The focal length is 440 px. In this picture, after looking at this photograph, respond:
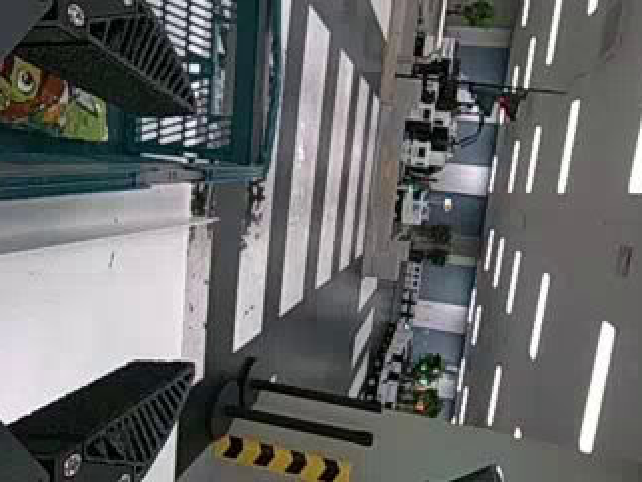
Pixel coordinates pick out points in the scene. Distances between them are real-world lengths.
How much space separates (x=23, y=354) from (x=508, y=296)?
8905mm

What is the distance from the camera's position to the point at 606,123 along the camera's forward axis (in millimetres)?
4411

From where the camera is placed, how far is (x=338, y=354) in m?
5.793

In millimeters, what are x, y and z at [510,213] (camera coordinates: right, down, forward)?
(4271, -612, 9466)

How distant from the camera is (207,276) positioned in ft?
7.192

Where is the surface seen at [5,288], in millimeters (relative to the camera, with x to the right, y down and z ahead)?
(-256, 38, 374)

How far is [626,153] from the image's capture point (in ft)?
12.479

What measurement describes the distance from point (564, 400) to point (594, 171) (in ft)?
8.346

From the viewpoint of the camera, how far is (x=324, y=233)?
4181 millimetres

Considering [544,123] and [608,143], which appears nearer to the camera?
[608,143]

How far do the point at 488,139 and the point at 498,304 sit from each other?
6.132m

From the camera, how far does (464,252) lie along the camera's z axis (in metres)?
13.670

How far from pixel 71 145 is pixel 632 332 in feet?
13.026

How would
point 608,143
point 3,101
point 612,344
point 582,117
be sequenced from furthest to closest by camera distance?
point 582,117, point 608,143, point 612,344, point 3,101

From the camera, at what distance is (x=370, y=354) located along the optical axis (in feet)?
30.461

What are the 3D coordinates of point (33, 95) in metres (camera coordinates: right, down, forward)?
(-0.197, -0.100, 0.313)

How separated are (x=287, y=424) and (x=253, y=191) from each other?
4.316 feet

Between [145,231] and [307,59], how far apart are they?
2.908m

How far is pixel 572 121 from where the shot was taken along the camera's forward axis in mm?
5626

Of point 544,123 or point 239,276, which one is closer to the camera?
point 239,276

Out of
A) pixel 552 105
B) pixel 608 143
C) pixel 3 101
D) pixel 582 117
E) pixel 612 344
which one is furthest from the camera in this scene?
pixel 552 105

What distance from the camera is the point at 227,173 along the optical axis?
0.370 m
